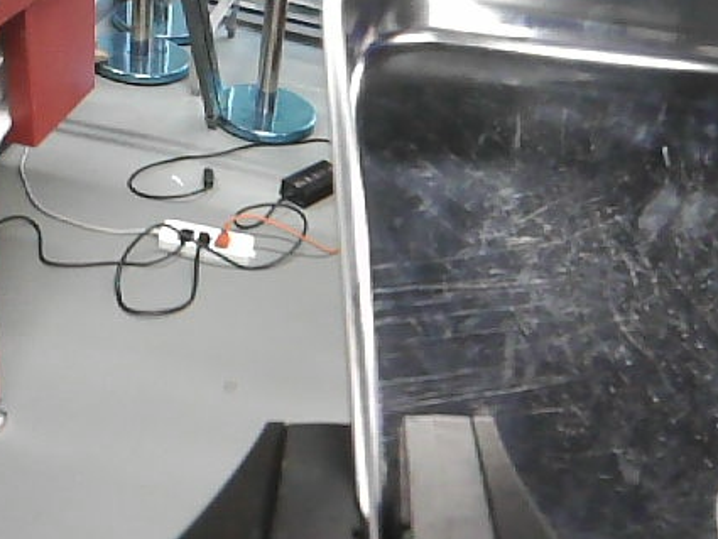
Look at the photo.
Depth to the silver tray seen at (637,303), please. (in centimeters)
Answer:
18.7
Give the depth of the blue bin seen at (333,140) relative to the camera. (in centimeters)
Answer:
Not in this picture.
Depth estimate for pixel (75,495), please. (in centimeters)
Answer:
140.3
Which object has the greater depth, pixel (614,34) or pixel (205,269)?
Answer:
pixel (205,269)
